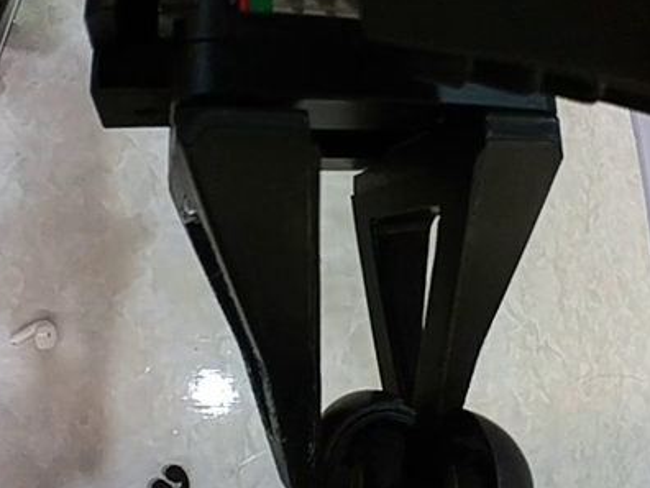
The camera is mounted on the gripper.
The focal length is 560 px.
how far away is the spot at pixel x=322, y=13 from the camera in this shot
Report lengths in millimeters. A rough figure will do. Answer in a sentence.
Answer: Looking through the camera, the spot at pixel x=322, y=13 is about 85 millimeters away.
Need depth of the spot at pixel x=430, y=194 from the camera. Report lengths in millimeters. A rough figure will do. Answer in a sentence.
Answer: The spot at pixel x=430, y=194 is at a depth of 110 millimeters.
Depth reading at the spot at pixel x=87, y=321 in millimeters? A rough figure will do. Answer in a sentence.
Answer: The photo places the spot at pixel x=87, y=321 at a depth of 350 millimeters.
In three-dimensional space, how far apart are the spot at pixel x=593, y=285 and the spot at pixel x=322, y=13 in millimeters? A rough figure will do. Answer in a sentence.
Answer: The distance of the spot at pixel x=593, y=285 from the spot at pixel x=322, y=13 is about 544 millimeters.
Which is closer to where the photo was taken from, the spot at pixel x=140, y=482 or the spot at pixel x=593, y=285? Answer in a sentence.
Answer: For the spot at pixel x=140, y=482 versus the spot at pixel x=593, y=285, closer to the camera is the spot at pixel x=140, y=482.
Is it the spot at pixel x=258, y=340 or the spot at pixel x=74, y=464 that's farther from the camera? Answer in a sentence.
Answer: Of the spot at pixel x=258, y=340 and the spot at pixel x=74, y=464, the one sitting further away is the spot at pixel x=74, y=464.
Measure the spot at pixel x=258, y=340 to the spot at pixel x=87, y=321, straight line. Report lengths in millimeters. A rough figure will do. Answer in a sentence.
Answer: In the real scene, the spot at pixel x=258, y=340 and the spot at pixel x=87, y=321 are separated by 296 millimeters, point to point.
